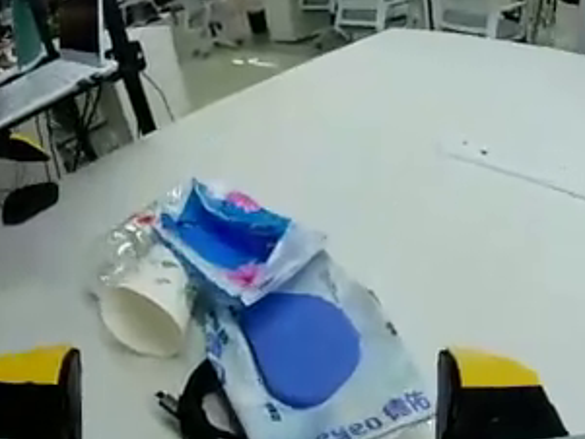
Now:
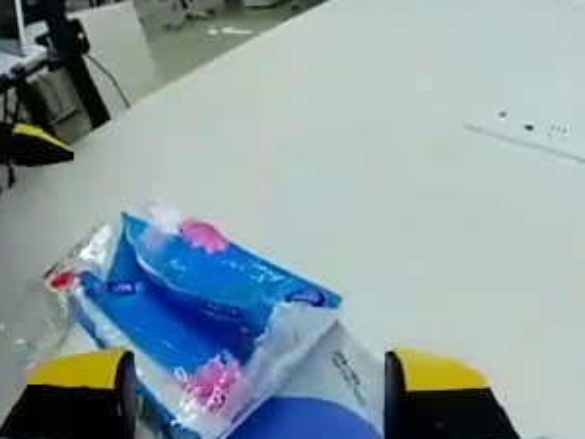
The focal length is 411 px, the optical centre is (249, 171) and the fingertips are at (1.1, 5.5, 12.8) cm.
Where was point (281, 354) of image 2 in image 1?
[289, 259]
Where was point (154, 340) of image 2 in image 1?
[210, 253]
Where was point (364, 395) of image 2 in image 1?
[338, 296]
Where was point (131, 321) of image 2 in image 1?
[195, 243]
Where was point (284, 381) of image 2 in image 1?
[290, 279]
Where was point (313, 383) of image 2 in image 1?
[309, 285]
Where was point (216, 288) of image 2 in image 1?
[255, 220]
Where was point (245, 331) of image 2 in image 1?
[269, 246]
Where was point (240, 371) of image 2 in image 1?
[262, 265]
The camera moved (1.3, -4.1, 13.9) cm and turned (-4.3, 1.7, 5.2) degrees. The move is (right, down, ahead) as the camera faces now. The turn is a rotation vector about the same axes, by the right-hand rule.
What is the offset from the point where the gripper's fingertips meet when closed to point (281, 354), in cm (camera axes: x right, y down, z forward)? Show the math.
Same point in image 1: (289, 259)
Lens distortion: too large to triangulate
Depth ≈ 16.8 cm
Right of the camera ≈ 1.4 cm
Down from the camera ≈ 8.1 cm
Offset = (right, down, depth) - fingertips = (1.4, 8.1, 16.8) - (1.1, 5.5, 12.8) = (0.3, 2.6, 4.0) cm
Would the fingertips close on that exact spot? no
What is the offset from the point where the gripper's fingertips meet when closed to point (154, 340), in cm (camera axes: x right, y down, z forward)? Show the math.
Same point in image 1: (210, 253)
Lens distortion: too large to triangulate
Depth ≈ 19.4 cm
Right of the camera ≈ -4.9 cm
Down from the camera ≈ 8.7 cm
Offset = (right, down, depth) - fingertips = (-4.9, 8.7, 19.4) - (1.1, 5.5, 12.8) = (-6.0, 3.2, 6.6) cm
Would the fingertips close on that exact spot? no
